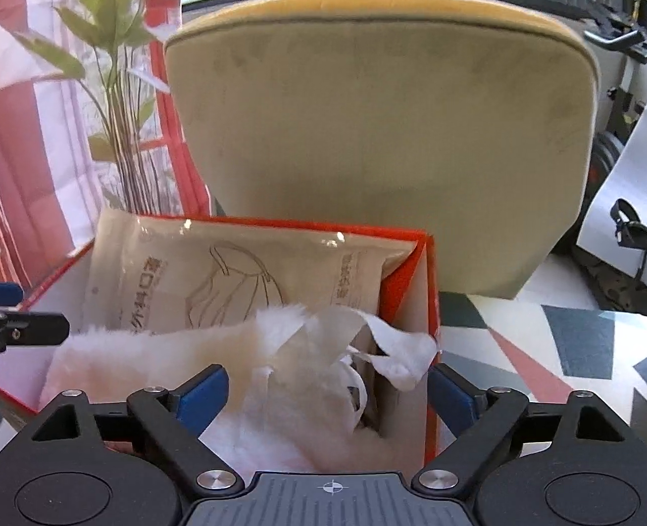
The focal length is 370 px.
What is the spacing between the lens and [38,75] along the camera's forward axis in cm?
41.2

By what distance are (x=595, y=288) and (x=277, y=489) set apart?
60.61 inches

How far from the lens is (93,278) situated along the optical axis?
307mm

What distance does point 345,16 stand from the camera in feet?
0.76

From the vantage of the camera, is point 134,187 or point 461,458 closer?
point 461,458

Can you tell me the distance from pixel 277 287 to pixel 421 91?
7.50 inches

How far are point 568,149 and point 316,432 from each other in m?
0.31

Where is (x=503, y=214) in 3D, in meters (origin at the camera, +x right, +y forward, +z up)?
(0.181, 0.349, 0.051)

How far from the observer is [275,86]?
0.958ft

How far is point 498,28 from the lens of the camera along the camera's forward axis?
208 millimetres

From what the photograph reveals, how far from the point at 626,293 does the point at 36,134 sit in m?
1.54

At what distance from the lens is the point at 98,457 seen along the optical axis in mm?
55

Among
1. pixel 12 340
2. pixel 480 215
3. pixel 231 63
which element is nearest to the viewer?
pixel 12 340

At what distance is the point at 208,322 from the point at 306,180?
169 mm

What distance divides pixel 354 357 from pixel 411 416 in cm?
4.3

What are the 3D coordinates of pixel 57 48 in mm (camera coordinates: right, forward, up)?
(-437, 428, 359)

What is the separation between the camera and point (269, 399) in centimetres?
16.4

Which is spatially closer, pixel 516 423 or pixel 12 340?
pixel 516 423

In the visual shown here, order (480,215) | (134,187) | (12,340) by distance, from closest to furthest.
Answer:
(12,340) → (480,215) → (134,187)

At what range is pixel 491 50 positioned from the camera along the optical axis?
0.22 m

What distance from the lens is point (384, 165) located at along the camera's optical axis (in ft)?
1.07

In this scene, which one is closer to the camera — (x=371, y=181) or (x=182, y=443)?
(x=182, y=443)

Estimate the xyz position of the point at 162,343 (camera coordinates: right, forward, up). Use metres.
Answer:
(-0.099, 0.214, -0.049)
